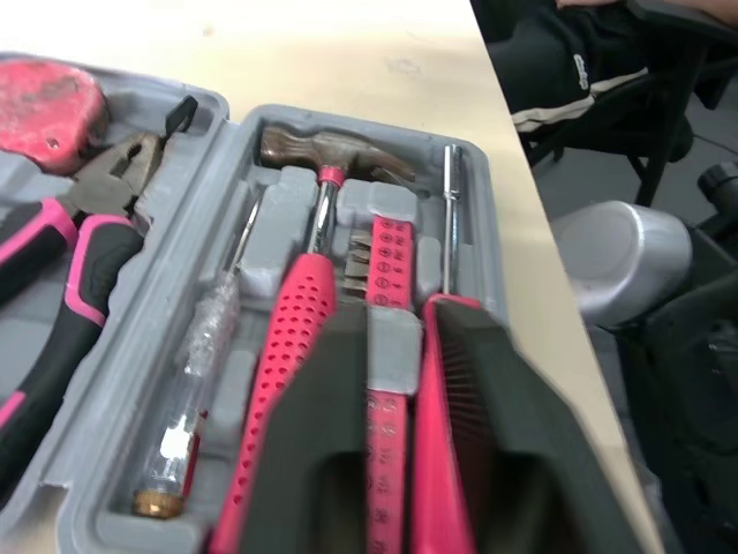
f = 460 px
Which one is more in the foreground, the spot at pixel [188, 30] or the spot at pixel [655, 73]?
The spot at pixel [188, 30], by the look of it.
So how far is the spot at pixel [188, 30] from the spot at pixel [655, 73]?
It's about 86.3 cm.
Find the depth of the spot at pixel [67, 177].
19.0 cm.
